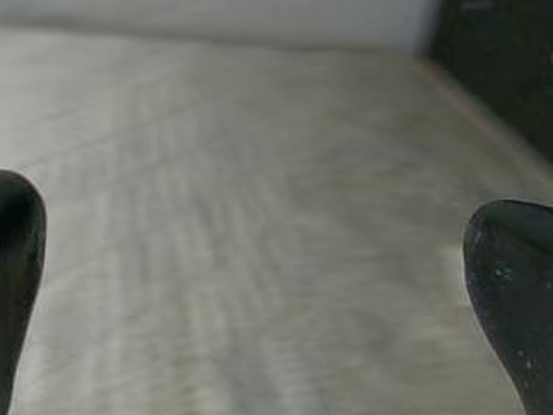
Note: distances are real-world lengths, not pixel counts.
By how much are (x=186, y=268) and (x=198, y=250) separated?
3.6 centimetres

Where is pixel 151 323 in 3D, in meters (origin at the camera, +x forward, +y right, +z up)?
(0.646, -0.118, -0.109)

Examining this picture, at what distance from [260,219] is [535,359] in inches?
29.07

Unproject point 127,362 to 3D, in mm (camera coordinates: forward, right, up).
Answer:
(600, -130, -135)

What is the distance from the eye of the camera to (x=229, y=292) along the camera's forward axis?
70.7cm

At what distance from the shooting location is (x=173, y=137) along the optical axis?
0.949 m

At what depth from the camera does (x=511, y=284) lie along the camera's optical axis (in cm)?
9.6

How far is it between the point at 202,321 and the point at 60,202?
0.795 ft

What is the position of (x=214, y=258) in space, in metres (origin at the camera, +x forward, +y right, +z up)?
(0.749, -0.068, -0.055)

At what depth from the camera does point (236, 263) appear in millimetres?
747

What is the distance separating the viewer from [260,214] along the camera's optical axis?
0.834 meters

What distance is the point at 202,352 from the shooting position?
62.8 cm

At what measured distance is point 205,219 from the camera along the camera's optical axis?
0.806m

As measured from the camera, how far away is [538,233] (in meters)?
0.090

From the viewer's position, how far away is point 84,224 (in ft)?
2.478
